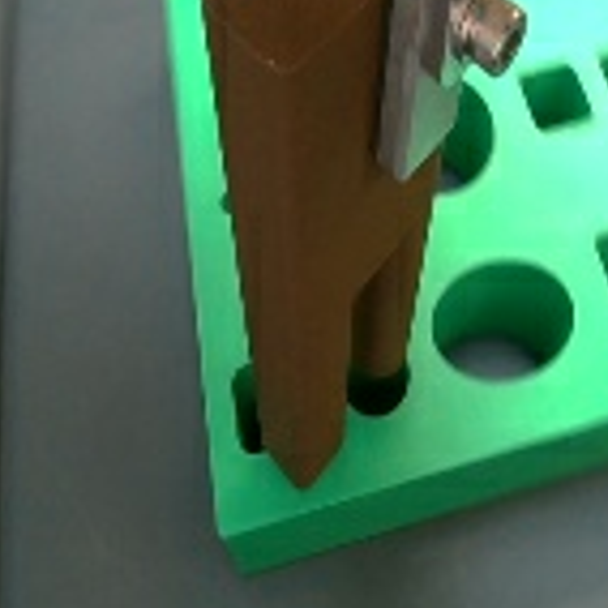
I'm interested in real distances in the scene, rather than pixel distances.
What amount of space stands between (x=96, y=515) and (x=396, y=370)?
142 mm

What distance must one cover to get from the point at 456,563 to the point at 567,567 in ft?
0.148

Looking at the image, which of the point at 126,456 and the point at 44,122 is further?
the point at 44,122

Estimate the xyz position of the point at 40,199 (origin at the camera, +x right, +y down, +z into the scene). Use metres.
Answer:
(-0.141, -0.042, 0.359)

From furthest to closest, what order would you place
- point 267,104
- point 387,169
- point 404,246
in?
point 404,246, point 387,169, point 267,104

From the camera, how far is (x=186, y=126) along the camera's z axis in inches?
12.10

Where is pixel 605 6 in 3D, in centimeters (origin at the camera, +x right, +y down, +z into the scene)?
(14.9, -11.0, 31.7)

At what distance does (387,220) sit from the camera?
17.1 cm

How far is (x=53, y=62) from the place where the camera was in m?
0.393

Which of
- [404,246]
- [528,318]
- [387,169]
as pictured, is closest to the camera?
[387,169]

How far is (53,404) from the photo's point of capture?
31.8 cm

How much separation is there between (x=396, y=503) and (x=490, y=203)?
10.1cm

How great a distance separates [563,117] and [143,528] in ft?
0.796

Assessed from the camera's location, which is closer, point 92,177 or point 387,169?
point 387,169

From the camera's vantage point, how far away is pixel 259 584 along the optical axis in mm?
285

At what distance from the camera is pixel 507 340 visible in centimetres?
31.0

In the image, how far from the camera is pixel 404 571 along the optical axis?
0.282m

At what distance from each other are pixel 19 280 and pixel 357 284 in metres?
0.227

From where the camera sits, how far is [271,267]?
0.157 m

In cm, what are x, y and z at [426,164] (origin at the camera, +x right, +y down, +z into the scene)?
(3.2, -2.7, 17.3)

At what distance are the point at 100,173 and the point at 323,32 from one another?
10.73 inches

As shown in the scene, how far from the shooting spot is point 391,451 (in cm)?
24.8

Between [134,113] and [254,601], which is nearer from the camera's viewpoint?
[254,601]
